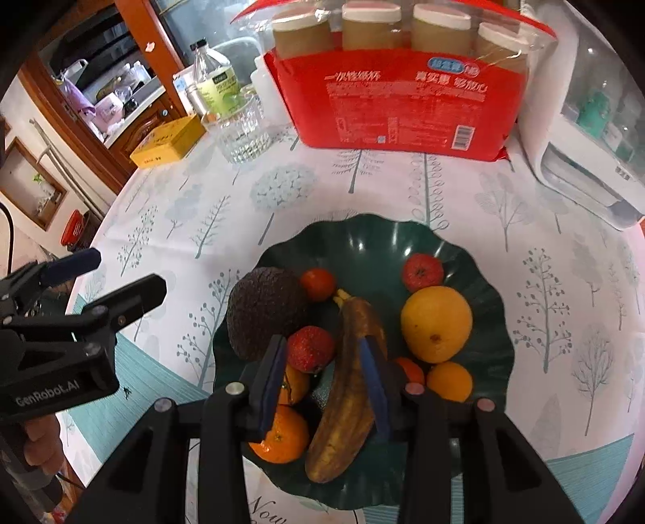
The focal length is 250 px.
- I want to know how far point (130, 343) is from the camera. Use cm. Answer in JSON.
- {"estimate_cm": 24.0}
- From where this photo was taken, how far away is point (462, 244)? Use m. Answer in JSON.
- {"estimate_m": 0.214}
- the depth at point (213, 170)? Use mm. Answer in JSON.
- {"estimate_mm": 337}
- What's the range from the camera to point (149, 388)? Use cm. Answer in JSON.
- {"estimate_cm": 21.2}
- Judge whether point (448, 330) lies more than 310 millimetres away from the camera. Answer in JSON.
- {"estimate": false}
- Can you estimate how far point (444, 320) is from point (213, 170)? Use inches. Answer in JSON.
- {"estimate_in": 14.7}
